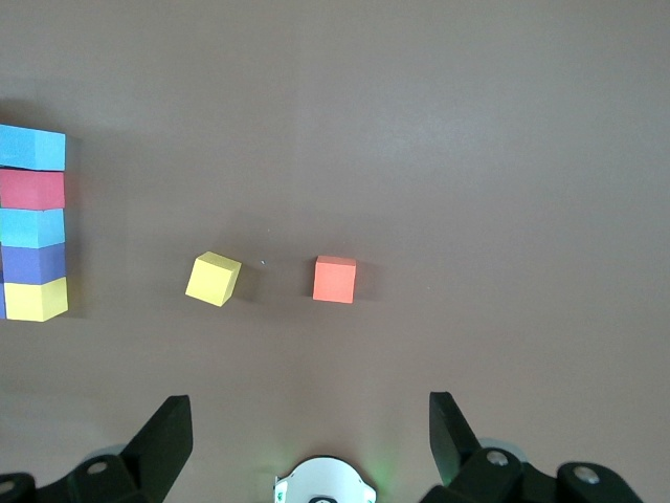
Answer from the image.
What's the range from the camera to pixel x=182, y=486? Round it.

77 centimeters

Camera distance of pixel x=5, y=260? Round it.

63 centimeters

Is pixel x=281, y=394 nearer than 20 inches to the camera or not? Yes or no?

no

